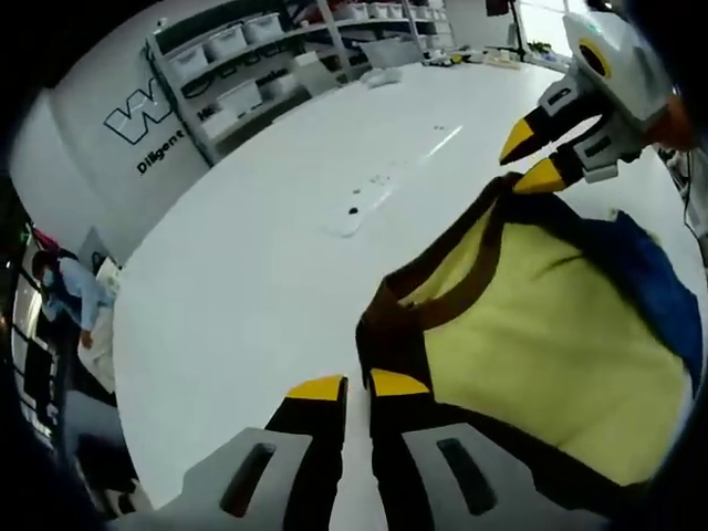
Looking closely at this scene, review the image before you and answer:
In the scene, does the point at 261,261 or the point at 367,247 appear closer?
the point at 367,247

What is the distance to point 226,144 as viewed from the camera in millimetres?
1632

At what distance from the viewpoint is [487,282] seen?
15.6 cm

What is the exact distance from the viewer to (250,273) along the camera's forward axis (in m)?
0.237

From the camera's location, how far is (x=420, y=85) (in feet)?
1.745

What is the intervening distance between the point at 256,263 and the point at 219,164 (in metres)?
0.526

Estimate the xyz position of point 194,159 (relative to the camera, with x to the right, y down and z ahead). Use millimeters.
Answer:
(-1518, -971, 1614)

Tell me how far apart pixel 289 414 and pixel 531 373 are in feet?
0.471

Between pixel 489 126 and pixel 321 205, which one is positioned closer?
pixel 321 205

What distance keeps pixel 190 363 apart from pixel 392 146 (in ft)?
1.265

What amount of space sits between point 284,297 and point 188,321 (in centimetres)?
14.5

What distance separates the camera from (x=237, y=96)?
4.501 feet

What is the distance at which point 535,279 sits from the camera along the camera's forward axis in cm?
14.4

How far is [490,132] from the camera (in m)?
0.288

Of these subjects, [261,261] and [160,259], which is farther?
[160,259]

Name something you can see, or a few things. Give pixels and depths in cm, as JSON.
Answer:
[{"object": "white table", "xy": [243, 288], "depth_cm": 22.7}, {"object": "yellow garment", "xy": [542, 343], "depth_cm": 11.7}]

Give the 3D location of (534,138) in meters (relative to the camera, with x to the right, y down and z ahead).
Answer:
(0.143, -0.103, 0.130)

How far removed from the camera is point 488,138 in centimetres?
27.8
